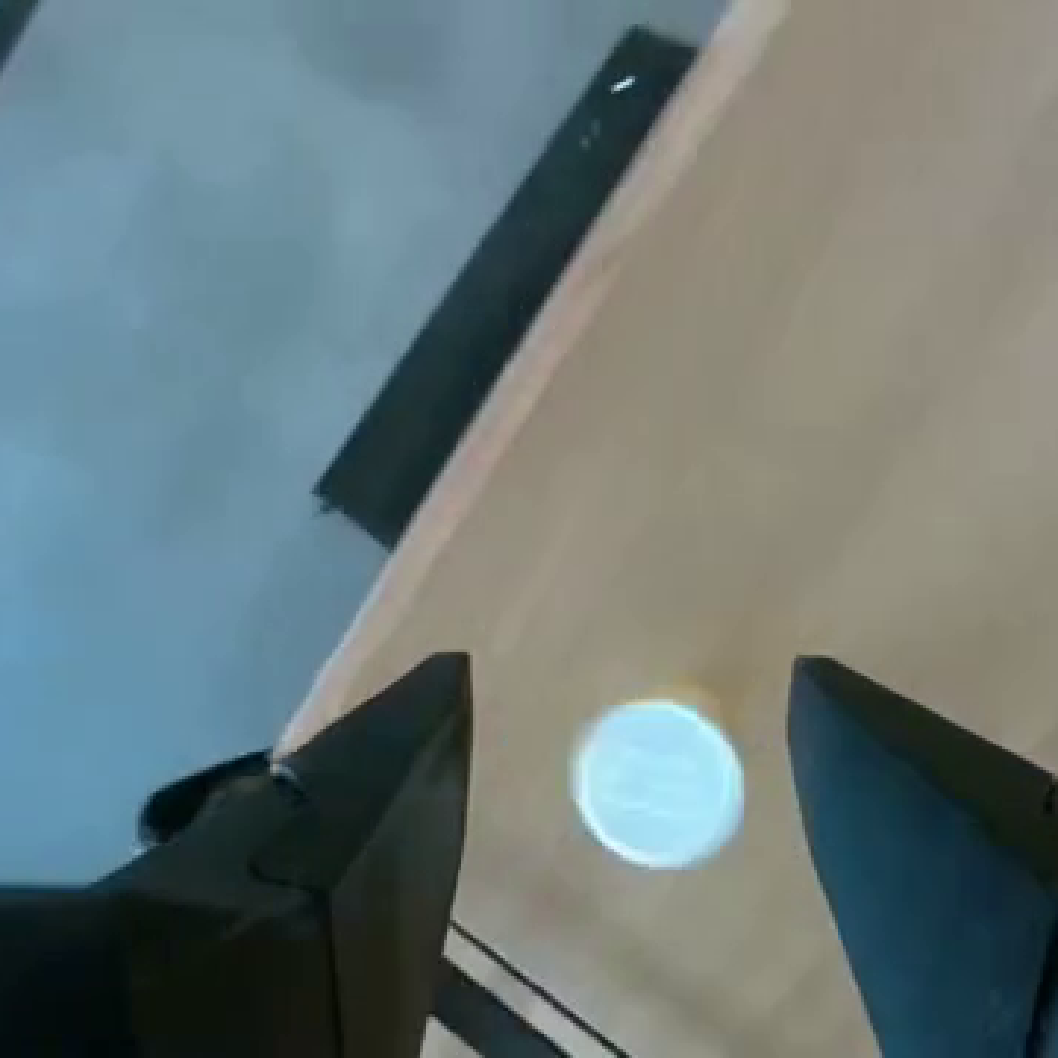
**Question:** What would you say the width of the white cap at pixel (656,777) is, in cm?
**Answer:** 2.7

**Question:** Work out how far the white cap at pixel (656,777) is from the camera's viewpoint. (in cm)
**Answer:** 15.4

